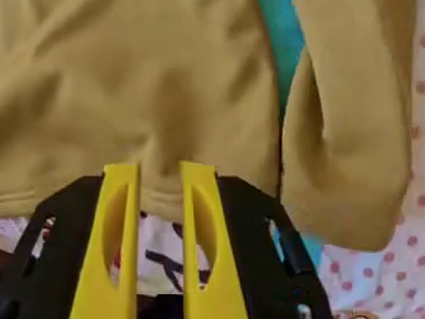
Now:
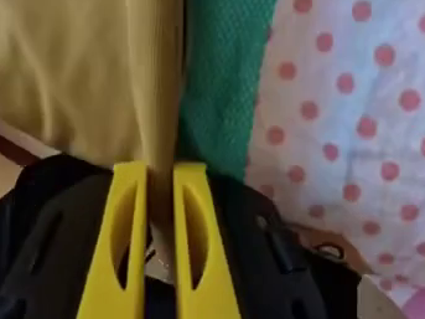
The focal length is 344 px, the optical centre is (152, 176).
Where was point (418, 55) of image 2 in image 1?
[413, 218]
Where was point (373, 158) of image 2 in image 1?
[389, 272]
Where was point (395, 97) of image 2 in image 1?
[401, 240]
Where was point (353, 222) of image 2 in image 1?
[378, 305]
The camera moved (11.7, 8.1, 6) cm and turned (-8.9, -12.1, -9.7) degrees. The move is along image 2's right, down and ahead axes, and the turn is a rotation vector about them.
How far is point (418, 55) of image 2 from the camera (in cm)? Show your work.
In image 1: (413, 218)
Lens distortion: too large to triangulate
Depth by eye ~ 10.5 cm
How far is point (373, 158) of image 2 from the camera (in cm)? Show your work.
In image 1: (389, 272)
Lens distortion: too large to triangulate
Depth by eye ~ 13.0 cm
